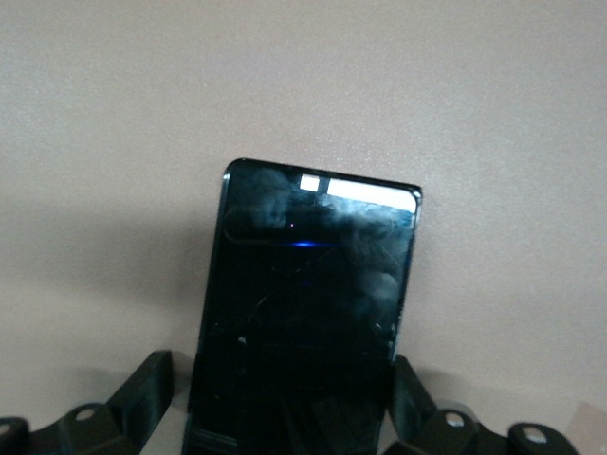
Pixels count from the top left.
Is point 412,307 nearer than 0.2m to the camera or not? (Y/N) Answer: Y.
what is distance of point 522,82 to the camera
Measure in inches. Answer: 5.5
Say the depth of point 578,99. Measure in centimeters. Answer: 13.9
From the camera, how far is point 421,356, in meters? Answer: 0.145
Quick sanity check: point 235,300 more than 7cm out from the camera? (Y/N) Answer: Y.
